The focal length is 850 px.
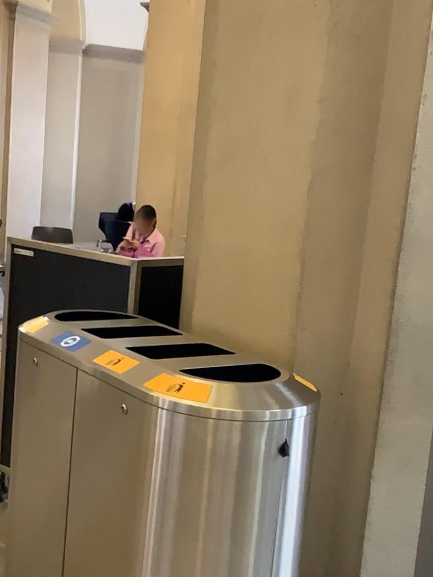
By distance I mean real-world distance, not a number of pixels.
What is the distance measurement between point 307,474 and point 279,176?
3.07ft

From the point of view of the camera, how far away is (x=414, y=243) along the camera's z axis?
2402mm

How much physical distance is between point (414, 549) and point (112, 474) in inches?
35.5

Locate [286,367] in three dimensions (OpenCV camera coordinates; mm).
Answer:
(215, 239, 2563)

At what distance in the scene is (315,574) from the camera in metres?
2.72

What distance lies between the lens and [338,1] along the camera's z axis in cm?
241

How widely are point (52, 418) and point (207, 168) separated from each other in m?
0.98

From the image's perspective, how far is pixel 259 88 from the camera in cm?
267

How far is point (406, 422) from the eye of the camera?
2469 millimetres

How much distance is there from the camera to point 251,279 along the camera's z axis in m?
2.71

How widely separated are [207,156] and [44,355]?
0.87 metres

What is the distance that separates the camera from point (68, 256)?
3.43 meters

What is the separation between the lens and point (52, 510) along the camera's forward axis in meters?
2.56

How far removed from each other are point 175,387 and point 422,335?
0.77m

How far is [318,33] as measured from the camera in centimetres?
245

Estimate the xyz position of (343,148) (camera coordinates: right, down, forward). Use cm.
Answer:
(37, -41, 248)

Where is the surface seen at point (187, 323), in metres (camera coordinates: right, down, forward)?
(-0.11, 0.13, 3.22)
